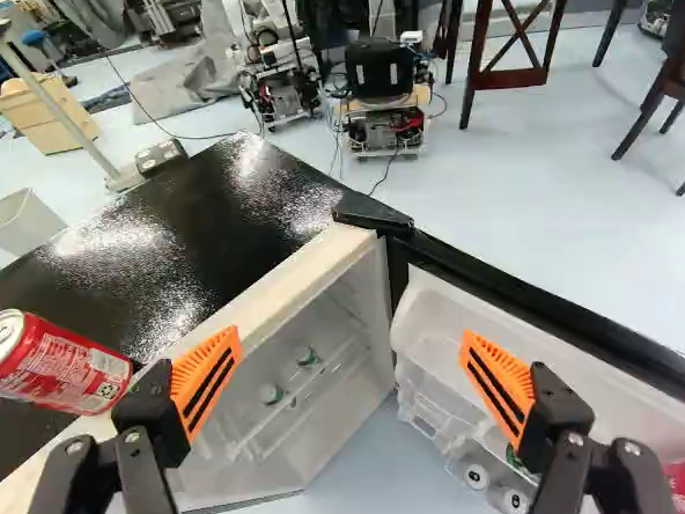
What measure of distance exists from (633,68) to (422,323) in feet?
9.79

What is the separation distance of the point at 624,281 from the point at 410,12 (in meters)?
2.41

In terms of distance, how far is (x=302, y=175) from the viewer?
0.42 meters

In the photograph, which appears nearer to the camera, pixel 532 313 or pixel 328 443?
pixel 532 313

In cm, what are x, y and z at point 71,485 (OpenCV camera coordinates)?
(-8.7, 7.3, 8.3)

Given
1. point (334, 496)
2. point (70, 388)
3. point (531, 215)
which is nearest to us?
point (70, 388)

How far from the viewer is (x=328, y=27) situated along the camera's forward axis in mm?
2436

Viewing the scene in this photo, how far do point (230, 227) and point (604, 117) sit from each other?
2.31 metres

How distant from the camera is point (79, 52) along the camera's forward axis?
17.554 feet

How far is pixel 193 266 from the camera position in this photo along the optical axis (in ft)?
1.14

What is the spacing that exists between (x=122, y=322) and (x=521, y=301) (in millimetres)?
421

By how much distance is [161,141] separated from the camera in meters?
2.53

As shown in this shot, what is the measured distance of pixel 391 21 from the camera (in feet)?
4.94

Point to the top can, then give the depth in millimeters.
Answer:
(59, 365), 209 millimeters

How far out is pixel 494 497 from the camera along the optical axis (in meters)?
0.57

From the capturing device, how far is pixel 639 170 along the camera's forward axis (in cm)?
132.9

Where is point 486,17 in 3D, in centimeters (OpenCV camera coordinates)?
(70.4, -116.6, 136.6)

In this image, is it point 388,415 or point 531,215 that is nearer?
point 388,415
